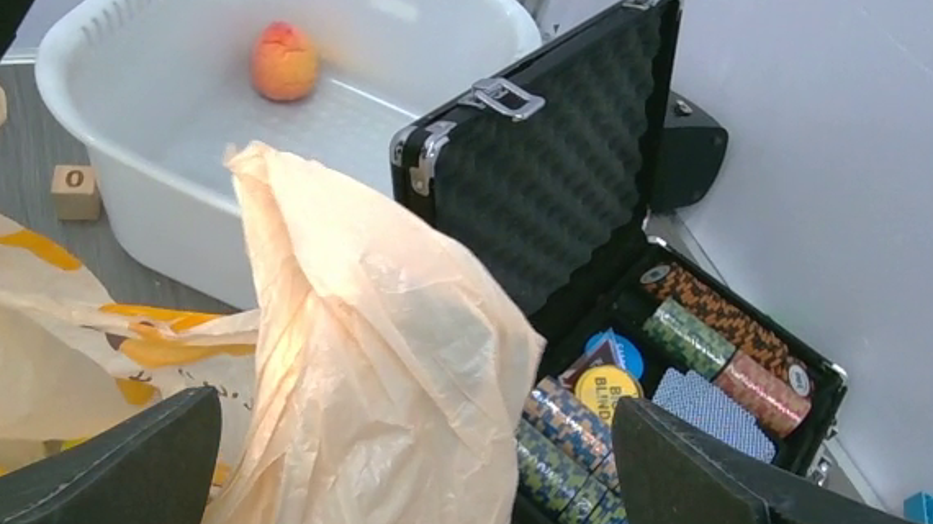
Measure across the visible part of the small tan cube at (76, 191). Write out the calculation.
Real size ~ 4.2 cm
Endpoints: (76, 166), (76, 220)
Apparent size = 220 - 166 = 54 px
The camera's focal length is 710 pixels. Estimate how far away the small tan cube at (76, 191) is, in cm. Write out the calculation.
Depth = focal length * real size / apparent size = 710 * 4.2 / 54 = 55.2 cm
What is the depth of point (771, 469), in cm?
10.0
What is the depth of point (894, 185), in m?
0.531
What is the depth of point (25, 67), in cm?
62.8
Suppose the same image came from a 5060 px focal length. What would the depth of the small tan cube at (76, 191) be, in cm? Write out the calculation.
Depth = focal length * real size / apparent size = 5060 * 4.2 / 54 = 393.6 cm
